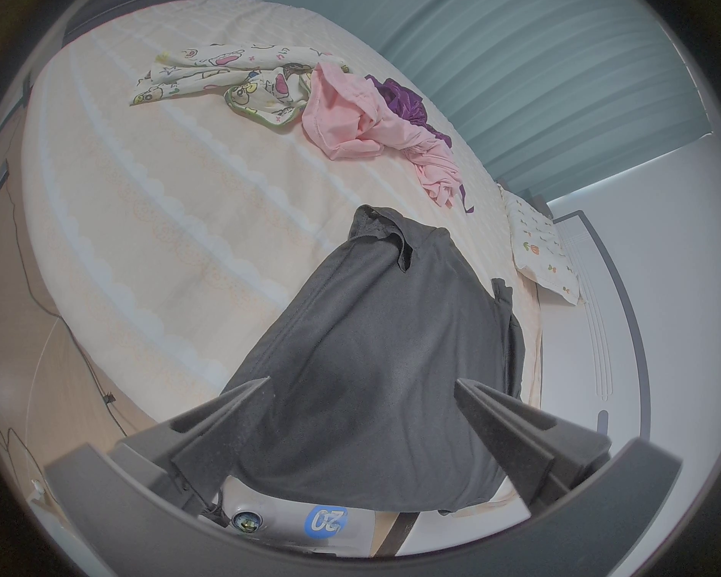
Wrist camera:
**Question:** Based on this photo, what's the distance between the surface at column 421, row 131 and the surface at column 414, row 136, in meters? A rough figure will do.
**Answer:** 0.03 meters

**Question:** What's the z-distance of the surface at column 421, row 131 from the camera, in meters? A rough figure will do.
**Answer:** 0.30 meters

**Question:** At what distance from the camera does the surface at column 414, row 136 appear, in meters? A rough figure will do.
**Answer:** 0.29 meters

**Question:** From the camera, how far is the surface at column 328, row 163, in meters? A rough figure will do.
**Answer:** 0.22 meters

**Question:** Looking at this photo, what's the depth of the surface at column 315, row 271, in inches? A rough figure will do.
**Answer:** 7 inches

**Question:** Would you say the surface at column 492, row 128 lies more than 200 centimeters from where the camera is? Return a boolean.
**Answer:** false

